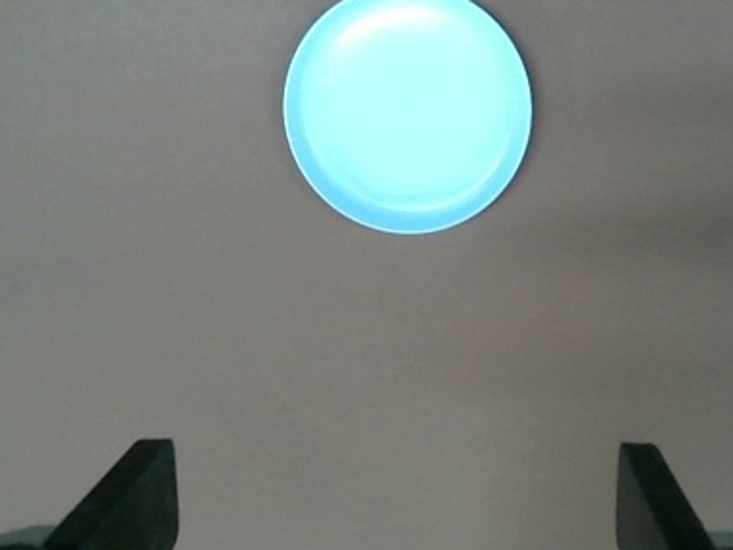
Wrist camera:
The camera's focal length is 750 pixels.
> Is the gripper's aim off the light blue plate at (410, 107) by no more than 2 inches?
Nope.
> From this vantage point, how far off is the light blue plate (inches)?
Roughly 22.4 inches.
